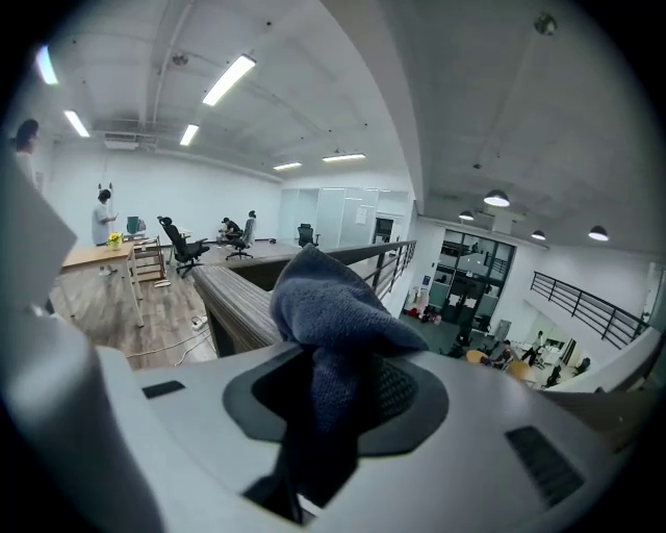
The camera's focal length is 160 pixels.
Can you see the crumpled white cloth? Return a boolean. false
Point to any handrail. column 230, row 303
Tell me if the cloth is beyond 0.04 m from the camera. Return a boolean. true
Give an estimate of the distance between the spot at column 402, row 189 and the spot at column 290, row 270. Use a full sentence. The spot at column 402, row 189 and the spot at column 290, row 270 sit about 5.53 m from each other.
